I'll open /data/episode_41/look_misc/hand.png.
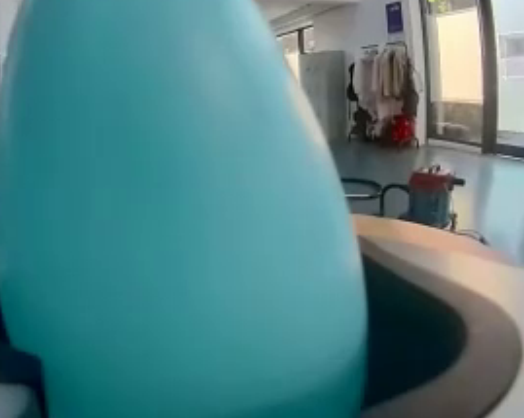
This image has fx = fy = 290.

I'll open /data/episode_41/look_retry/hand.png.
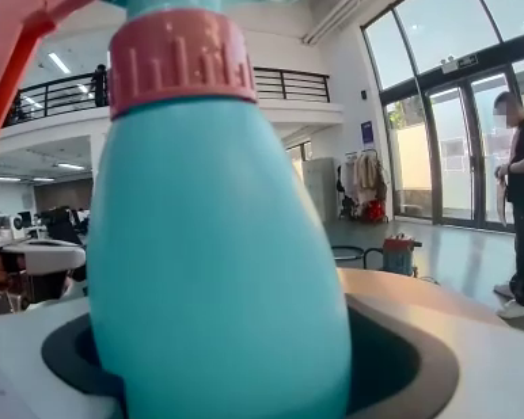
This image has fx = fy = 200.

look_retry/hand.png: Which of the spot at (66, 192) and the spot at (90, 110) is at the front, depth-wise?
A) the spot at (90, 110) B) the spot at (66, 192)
A) the spot at (90, 110)
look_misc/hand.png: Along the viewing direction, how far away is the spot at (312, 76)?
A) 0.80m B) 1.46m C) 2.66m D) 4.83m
D) 4.83m
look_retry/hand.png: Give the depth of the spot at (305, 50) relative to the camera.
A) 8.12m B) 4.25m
B) 4.25m
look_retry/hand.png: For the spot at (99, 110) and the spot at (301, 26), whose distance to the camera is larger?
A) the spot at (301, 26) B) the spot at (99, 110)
A) the spot at (301, 26)
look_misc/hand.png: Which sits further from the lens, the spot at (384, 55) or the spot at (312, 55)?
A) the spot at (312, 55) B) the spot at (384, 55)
A) the spot at (312, 55)
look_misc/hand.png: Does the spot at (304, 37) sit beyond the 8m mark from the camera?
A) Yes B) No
B) No
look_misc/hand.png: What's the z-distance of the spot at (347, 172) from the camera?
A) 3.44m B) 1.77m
A) 3.44m
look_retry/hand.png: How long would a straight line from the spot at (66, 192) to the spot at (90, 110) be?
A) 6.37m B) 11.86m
A) 6.37m
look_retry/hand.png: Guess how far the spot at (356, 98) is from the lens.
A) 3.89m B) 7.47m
A) 3.89m
